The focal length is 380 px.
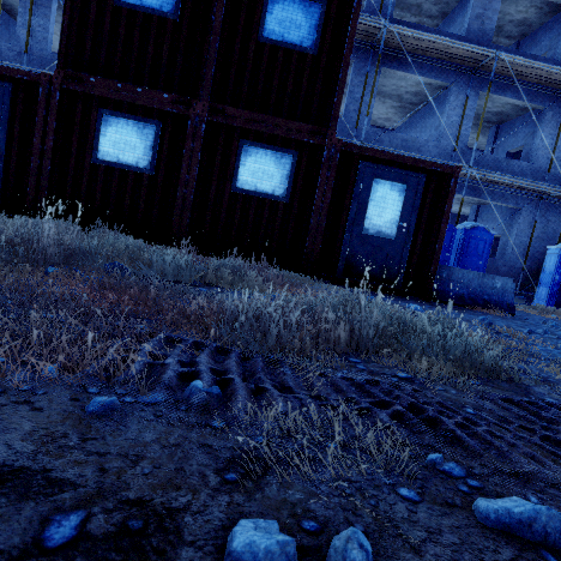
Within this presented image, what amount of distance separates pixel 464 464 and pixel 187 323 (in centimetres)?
166

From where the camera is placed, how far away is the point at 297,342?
2294mm

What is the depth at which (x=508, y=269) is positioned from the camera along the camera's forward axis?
15.8 meters

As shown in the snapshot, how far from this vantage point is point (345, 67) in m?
6.79

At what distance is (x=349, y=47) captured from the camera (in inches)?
266

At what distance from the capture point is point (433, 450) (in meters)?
1.42

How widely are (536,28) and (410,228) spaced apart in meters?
17.2

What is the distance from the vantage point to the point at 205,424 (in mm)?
1301

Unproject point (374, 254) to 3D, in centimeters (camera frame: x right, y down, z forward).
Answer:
(181, -49, 730)

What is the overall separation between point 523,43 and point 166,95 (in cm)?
1956

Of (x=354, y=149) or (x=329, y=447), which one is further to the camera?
(x=354, y=149)

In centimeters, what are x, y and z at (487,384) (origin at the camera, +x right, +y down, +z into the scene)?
(134, 67, 244)

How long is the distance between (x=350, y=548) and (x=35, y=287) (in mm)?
2447

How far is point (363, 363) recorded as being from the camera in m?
2.38

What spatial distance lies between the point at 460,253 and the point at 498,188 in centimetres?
474

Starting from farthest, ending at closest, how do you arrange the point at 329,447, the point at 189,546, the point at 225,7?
the point at 225,7
the point at 329,447
the point at 189,546

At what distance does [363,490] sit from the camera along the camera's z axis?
1100 millimetres

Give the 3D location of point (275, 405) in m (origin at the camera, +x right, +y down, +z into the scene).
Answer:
(-0.02, 0.48, 1.46)

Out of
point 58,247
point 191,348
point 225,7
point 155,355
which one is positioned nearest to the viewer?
point 155,355

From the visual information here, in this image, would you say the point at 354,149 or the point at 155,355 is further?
the point at 354,149

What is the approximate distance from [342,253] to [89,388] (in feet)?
20.4

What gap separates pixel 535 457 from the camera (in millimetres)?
1496
